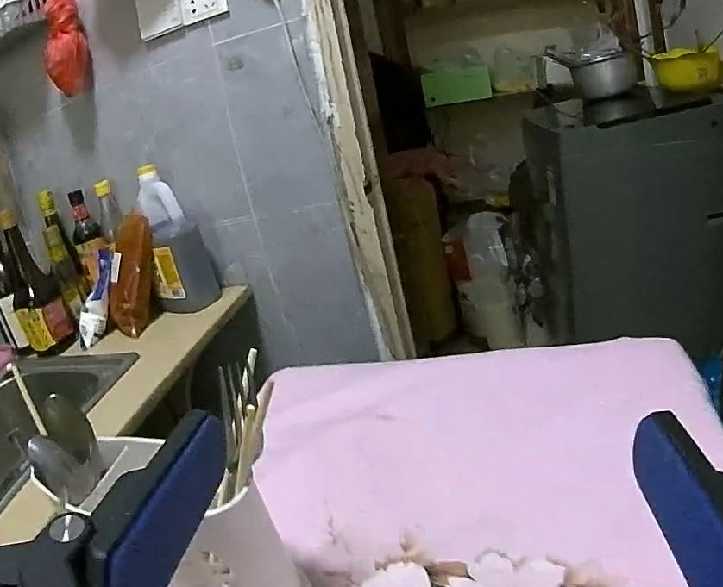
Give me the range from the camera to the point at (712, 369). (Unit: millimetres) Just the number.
1104
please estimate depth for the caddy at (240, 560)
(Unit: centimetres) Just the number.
28.4
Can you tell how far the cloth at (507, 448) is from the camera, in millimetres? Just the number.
425
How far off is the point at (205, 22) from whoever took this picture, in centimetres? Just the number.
75.1
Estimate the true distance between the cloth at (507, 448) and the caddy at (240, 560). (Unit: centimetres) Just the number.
24.4
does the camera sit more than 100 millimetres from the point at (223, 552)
Yep.
